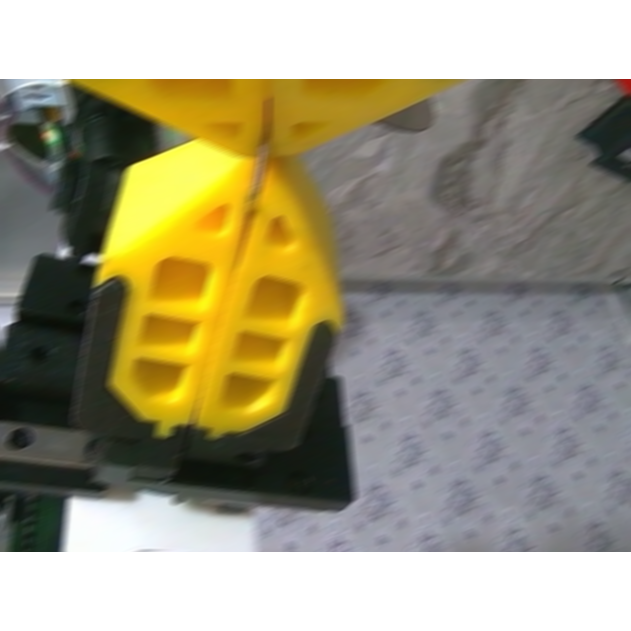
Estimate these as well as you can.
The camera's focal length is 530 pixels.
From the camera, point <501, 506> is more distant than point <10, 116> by 10 inches.
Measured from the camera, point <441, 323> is 33 inches away.
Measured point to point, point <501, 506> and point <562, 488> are 4 inches apart.
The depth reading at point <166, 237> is 4 inches.
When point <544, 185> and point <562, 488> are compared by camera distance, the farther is point <562, 488>.
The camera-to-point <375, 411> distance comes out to 29 inches.
